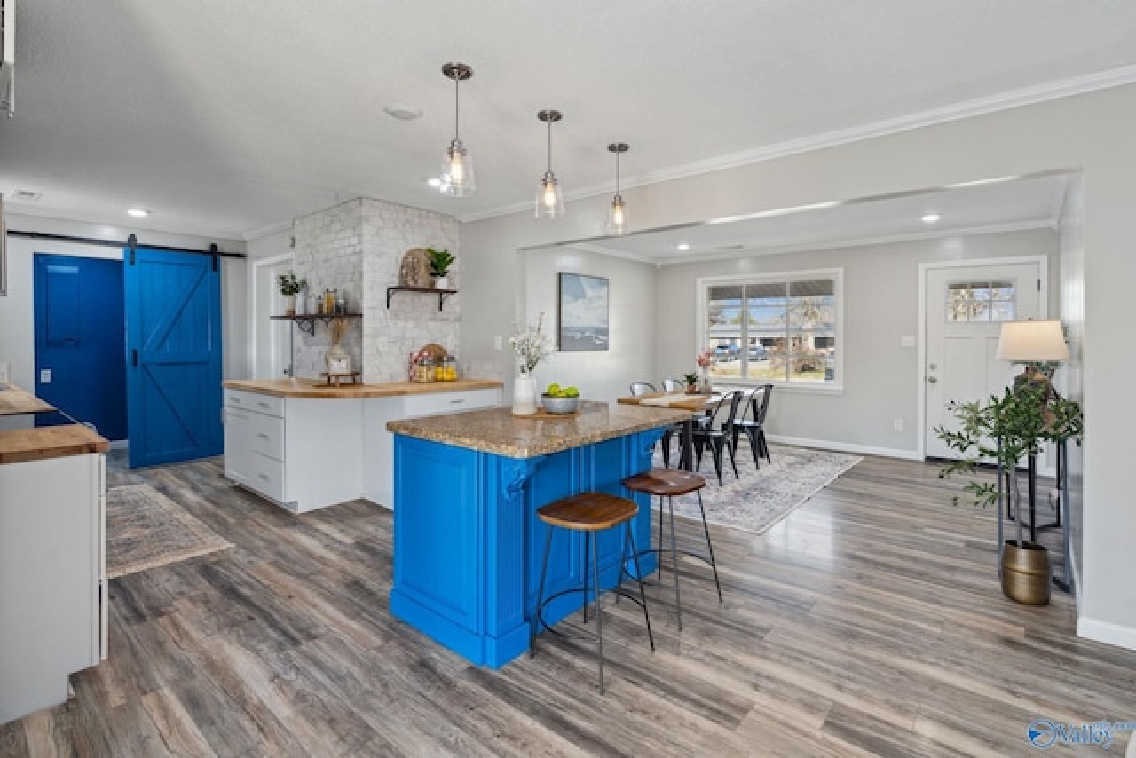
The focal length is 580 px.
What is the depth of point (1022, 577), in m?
2.88
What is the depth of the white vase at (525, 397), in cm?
286.1
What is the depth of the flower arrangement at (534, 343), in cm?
278.7
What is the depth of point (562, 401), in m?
2.93
